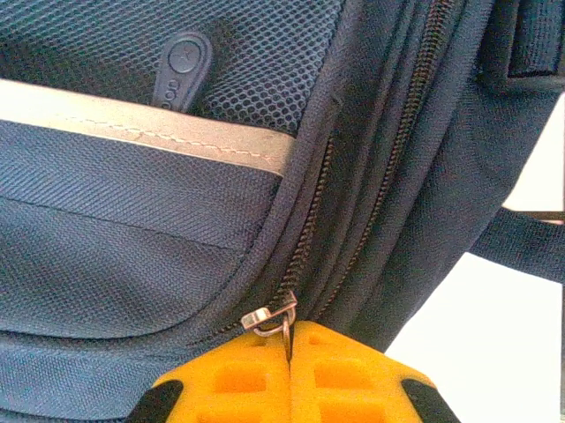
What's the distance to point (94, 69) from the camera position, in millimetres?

Approximately 81 mm

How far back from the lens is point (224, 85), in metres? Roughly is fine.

Approximately 0.08 m

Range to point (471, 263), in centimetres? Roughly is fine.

Approximately 15 cm

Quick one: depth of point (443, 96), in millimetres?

Approximately 110 mm

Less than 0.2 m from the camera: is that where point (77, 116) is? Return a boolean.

True

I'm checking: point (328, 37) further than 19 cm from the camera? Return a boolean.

False

